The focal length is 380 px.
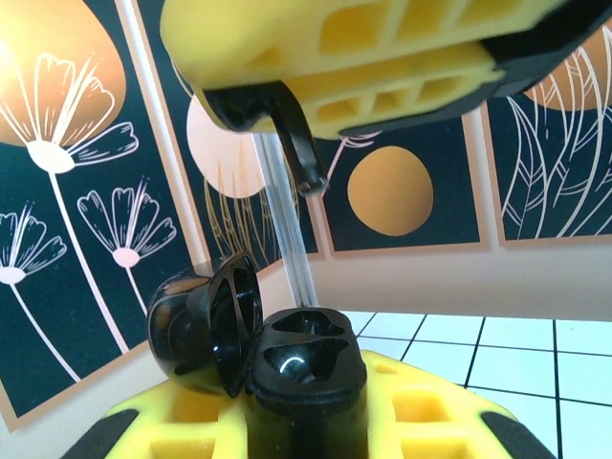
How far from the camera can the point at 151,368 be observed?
1.952 ft

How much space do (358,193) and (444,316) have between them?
0.295 m

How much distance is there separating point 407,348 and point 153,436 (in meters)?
0.602

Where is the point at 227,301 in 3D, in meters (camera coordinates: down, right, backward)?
(0.013, -0.015, -0.073)

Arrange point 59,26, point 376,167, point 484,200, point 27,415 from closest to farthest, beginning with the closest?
point 27,415
point 59,26
point 484,200
point 376,167

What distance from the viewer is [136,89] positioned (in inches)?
24.23

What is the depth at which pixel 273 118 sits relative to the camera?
70 millimetres

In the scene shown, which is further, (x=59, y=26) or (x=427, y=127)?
(x=427, y=127)

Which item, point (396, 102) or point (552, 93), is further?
point (552, 93)

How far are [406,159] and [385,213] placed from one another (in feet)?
0.388

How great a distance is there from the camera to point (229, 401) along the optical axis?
65 mm

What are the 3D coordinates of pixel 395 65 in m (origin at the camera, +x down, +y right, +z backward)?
(-0.034, 0.018, -0.076)

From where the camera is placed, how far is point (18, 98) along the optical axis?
1.563 ft

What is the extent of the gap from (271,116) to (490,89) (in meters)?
0.056

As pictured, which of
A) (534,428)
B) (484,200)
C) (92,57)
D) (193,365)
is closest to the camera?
(193,365)

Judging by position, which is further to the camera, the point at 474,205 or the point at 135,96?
the point at 474,205

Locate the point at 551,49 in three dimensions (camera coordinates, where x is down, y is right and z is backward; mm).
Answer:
(-41, 55, -83)

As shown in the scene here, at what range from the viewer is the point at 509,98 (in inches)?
23.77

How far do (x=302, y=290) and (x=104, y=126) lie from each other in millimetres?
547

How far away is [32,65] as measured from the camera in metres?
0.494

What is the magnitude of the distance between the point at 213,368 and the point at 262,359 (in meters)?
0.010

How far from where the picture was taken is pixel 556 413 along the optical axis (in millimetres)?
414

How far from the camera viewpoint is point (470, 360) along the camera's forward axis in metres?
0.537
